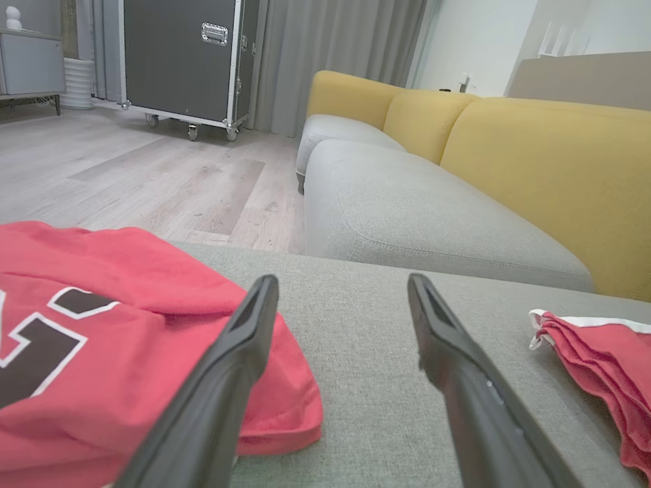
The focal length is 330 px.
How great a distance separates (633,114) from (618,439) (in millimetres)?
866

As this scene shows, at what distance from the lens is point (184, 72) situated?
2212 millimetres

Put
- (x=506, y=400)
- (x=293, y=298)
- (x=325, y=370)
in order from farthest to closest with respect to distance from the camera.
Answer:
1. (x=293, y=298)
2. (x=325, y=370)
3. (x=506, y=400)

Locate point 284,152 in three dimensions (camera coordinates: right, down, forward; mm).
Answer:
(-318, -717, 2672)

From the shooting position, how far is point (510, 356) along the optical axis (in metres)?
0.26

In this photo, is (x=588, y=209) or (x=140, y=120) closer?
(x=588, y=209)

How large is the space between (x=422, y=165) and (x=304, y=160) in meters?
0.73

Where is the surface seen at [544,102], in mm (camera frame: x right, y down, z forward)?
(714, -463, 1053)

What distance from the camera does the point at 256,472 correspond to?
0.490 ft

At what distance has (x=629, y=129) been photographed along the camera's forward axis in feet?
2.29

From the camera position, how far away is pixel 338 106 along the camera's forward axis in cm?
262.2

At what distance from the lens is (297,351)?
18.9 centimetres

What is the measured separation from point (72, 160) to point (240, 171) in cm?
78.1

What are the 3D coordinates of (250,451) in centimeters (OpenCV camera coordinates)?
(-3.3, 9.3, 14.3)

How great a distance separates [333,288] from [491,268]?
1.393 ft

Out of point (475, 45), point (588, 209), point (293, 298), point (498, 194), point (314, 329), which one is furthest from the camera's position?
point (475, 45)

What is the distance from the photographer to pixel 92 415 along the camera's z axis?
0.12m

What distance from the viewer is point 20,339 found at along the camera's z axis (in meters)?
0.14

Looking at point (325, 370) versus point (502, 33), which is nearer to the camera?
point (325, 370)

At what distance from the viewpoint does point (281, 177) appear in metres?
2.02

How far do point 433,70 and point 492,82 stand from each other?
1.01 meters

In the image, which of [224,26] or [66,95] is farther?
[66,95]

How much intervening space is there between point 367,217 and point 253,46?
9.583 feet
